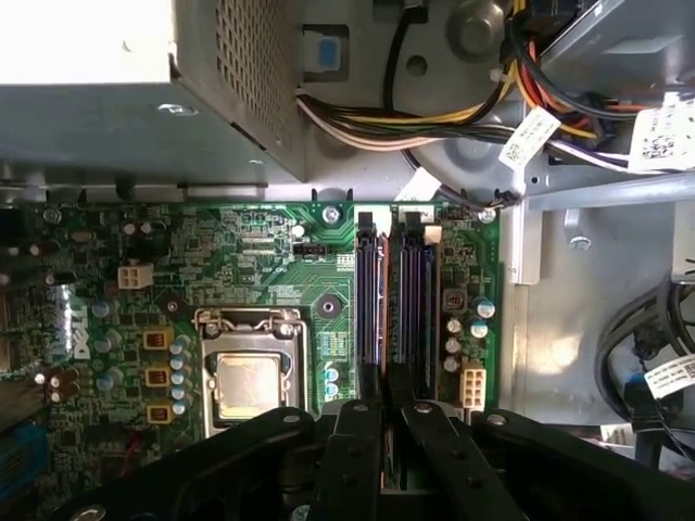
Operator: what's the gap in depth from the point at (34,65) to the green motherboard at (273,272)
Reply in plain English.
Robot: Looks like 0.146 m.
Operator: What is the depth value of the point at (571,342)? Reply in plain English.
Robot: That's 0.222 m.
Operator: Need depth of the point at (19,114) from the camera. Reply in plain English.
Robot: 0.074 m or so.
Operator: Depth to the point at (497,357), please. Reply in plain English.
Robot: That's 0.216 m.
Operator: What distance is the point at (520,248) from the camera at? Reply in plain English.
Robot: It's roughly 0.206 m from the lens.
Operator: Which sits closer to the camera, the point at (647,503) or the point at (275,264), in this frame? Reply in plain English.
Robot: That would be the point at (647,503).
Operator: The point at (571,342) and the green motherboard at (273,272): distance? Reply in plain English.
Robot: Estimated: 0.157 m.
